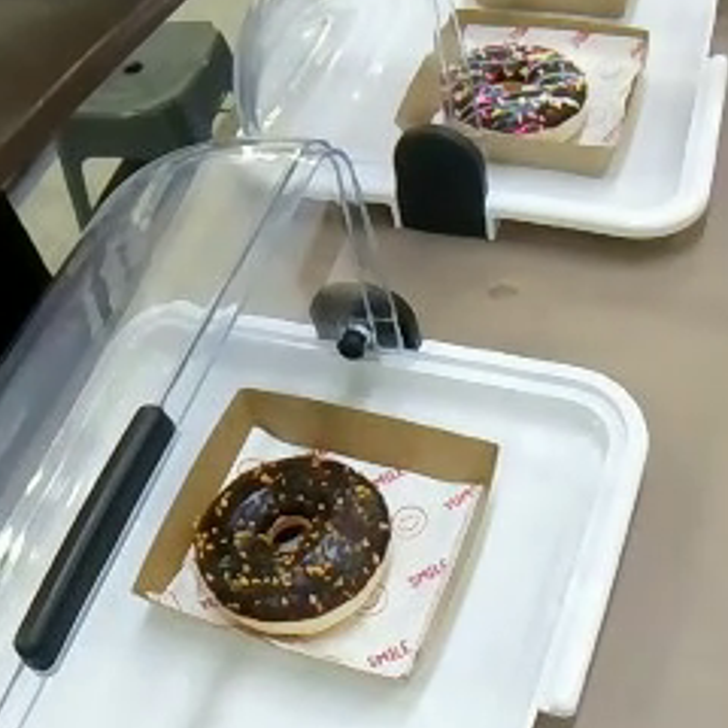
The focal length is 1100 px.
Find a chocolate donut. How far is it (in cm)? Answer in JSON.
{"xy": [292, 544], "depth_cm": 51.2}
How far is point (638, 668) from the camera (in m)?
0.471
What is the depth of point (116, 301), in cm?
41.8
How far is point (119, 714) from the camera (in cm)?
51.3
